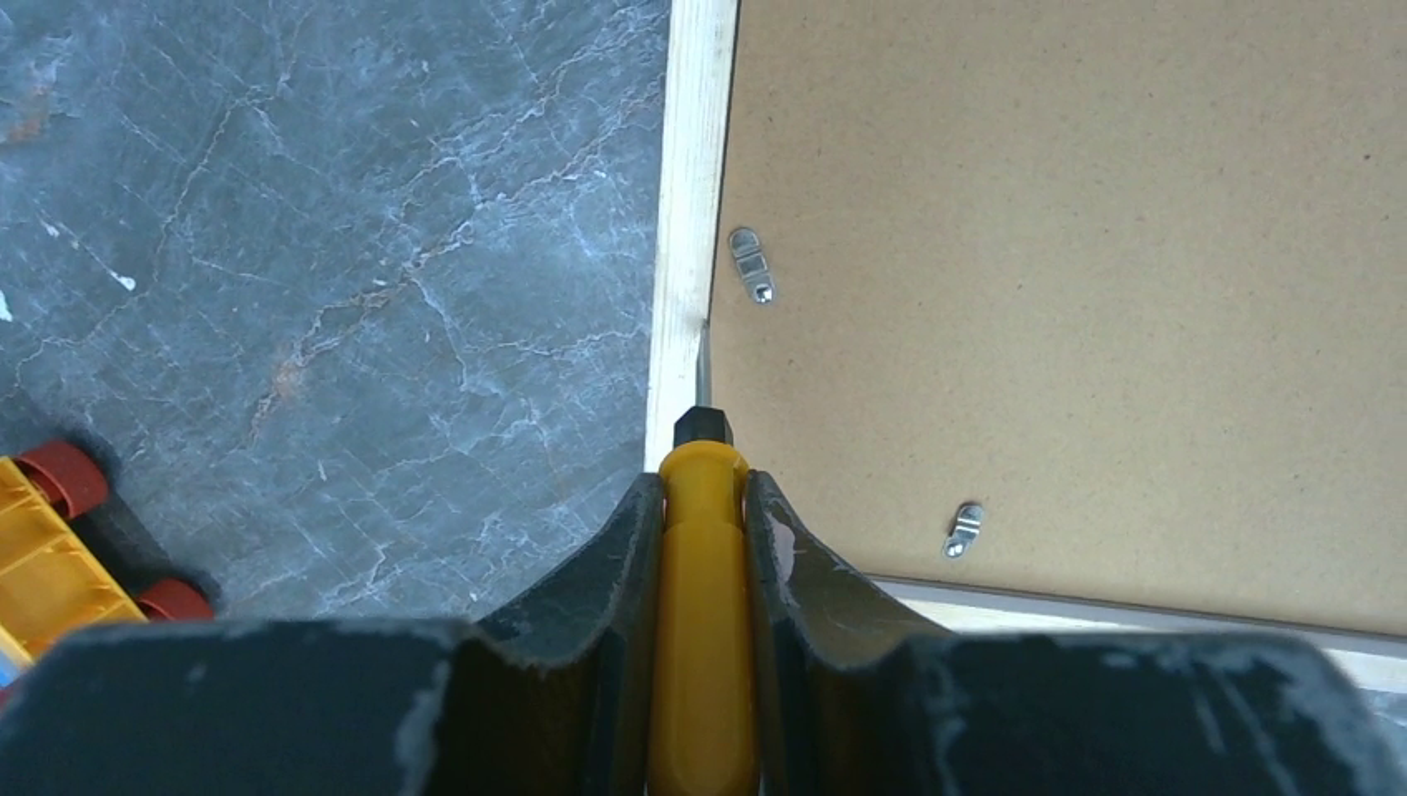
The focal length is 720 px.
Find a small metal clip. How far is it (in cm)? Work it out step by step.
Position in the image: (745, 247)
Edge pixels: (738, 228), (765, 304)
Apparent size = √((765 - 738)² + (304 - 228)²) = 81 px
True size ≈ 2.3 cm
Depth = focal length · true size / apparent size = 720 · 2.3 / 81 = 20.4 cm
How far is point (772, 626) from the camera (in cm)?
7.6
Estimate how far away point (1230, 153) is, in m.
0.184
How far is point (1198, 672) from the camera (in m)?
0.032
